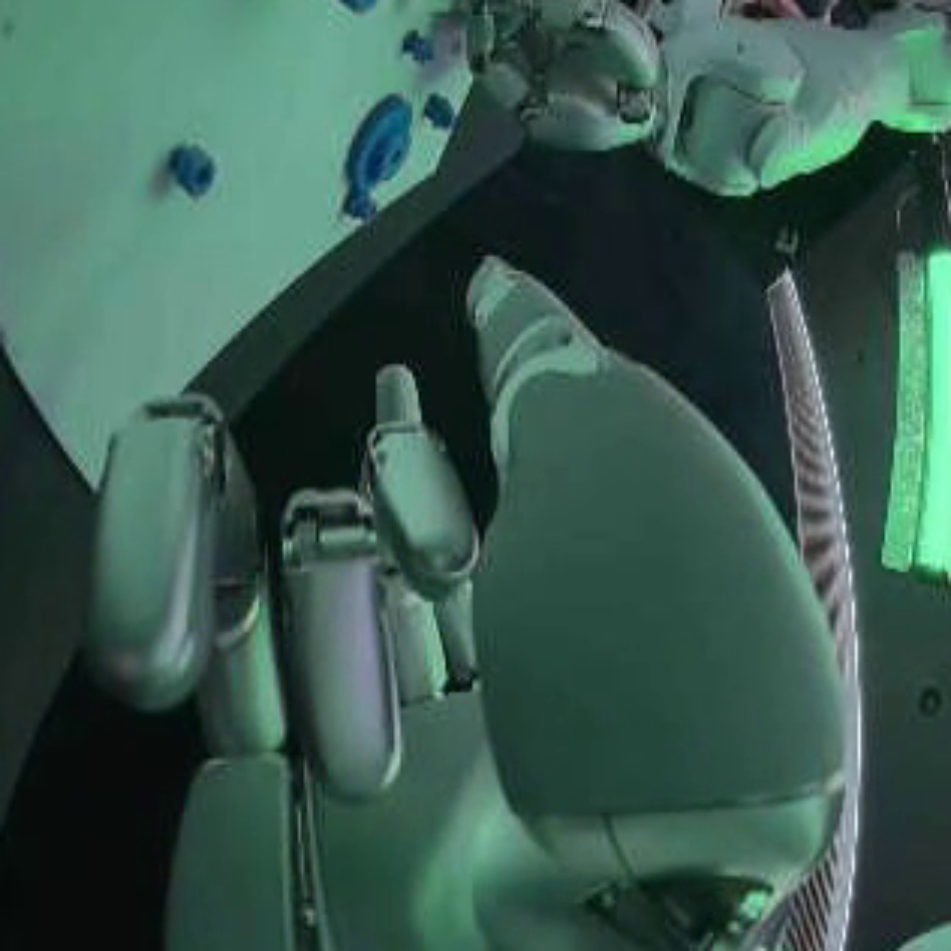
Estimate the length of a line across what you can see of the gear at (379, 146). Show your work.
Actual size ~ 7.8 cm
Opposite edges: (346, 213), (403, 100)
Size in the image = sqrt((403 - 346)**2 + (213 - 100)**2) = 127 px
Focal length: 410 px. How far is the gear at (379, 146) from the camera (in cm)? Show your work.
Depth = focal length * actual size / size in the image = 410 * 7.8 / 127 = 25.2 cm
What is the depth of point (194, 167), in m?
0.102
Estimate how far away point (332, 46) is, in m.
0.146
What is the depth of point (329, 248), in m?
0.294
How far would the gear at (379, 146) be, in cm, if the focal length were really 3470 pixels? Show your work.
Depth = focal length * actual size / size in the image = 3470 * 7.8 / 127 = 213.1 cm
